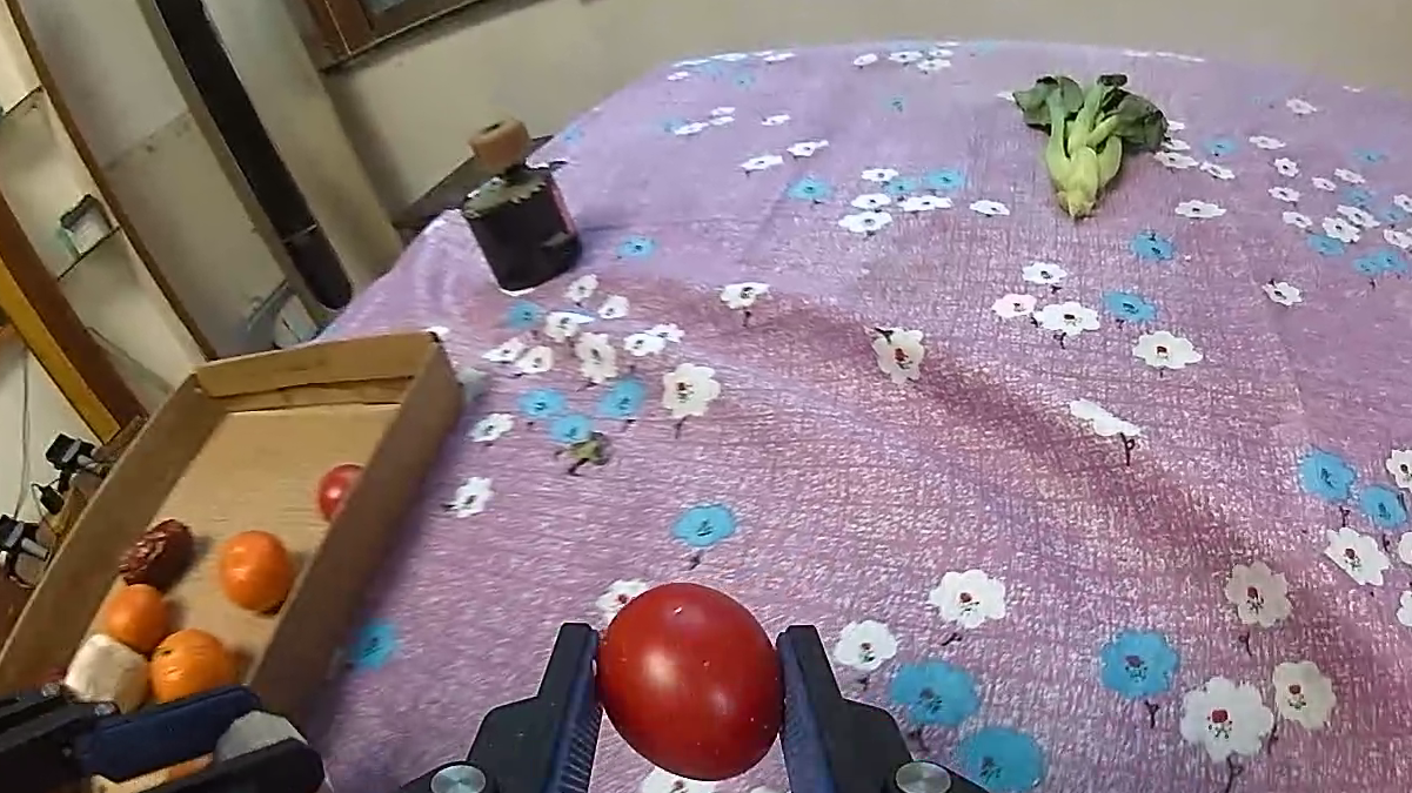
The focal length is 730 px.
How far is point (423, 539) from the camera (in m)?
0.278
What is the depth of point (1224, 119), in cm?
34.2
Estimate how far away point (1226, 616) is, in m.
0.154
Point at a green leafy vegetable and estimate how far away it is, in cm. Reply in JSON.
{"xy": [1098, 123], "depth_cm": 32.5}
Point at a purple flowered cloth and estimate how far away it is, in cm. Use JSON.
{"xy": [1203, 505], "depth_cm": 16.5}
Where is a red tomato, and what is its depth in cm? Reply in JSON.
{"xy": [687, 665], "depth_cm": 10.4}
